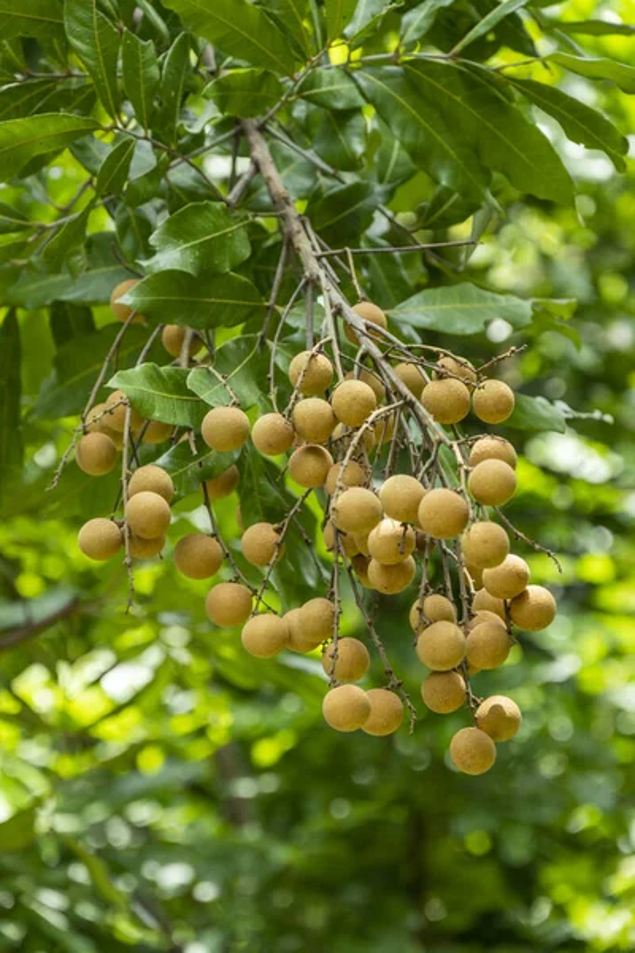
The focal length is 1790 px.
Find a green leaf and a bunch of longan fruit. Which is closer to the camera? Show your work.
Green leaf: at (196, 299), depth ≈ 98.4 cm
Bunch of longan fruit: at (357, 523), depth ≈ 81.6 cm
Comparison: 81.6 < 98.4
Answer: bunch of longan fruit
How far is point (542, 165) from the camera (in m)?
1.083
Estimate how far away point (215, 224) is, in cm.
98.8
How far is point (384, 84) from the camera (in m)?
1.108
